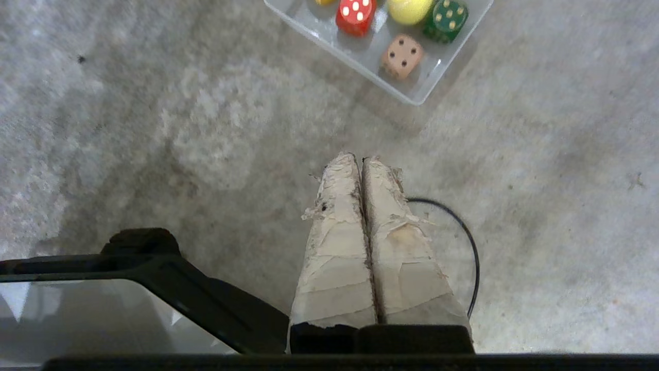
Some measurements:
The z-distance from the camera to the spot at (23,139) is 0.57 m.
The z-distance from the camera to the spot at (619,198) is 0.53 m.
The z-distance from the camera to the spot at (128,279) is 0.32 m.
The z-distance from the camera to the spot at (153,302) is 0.32 m.
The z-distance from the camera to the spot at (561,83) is 0.51 m.
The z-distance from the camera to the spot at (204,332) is 0.33 m.
